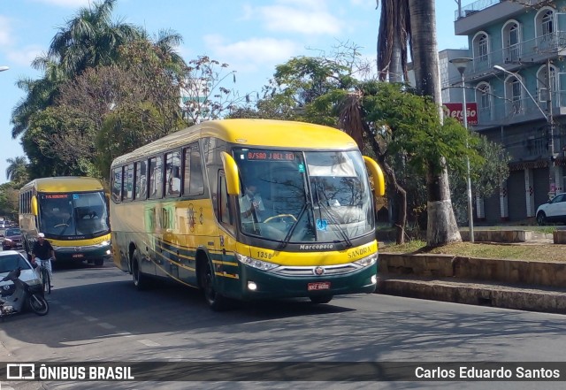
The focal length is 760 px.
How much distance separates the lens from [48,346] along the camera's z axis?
12.4 metres

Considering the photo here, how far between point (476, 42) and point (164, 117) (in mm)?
22898

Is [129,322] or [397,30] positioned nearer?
[129,322]

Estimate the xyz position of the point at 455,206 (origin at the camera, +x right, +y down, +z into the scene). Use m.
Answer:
(6.99, 0.47, 30.83)

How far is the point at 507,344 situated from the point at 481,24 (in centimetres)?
3745

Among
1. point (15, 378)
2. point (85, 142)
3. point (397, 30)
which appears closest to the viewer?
point (15, 378)

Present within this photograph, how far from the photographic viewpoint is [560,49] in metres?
17.3

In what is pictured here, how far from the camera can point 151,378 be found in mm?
9109

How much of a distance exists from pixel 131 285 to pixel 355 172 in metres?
10.1

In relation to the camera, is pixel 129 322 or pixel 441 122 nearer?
pixel 129 322

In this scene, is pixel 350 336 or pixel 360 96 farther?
pixel 360 96

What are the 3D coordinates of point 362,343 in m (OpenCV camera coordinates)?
(1.07, 2.01, 10.25)

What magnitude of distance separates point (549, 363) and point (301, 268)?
5.01 meters

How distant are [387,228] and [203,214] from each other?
17403mm

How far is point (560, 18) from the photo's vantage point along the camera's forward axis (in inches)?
1507

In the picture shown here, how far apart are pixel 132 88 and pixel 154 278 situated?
18.2 metres

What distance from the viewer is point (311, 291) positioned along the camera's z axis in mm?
12734

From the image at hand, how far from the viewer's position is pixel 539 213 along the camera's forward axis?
1513 inches

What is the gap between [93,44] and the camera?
4725cm

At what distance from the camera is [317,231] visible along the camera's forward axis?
42.1ft

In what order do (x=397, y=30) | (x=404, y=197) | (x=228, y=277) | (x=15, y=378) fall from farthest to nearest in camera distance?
(x=397, y=30)
(x=404, y=197)
(x=228, y=277)
(x=15, y=378)

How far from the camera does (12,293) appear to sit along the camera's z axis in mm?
16078

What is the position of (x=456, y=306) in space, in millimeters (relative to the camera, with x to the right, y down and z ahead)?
(3208, 2057, 14000)
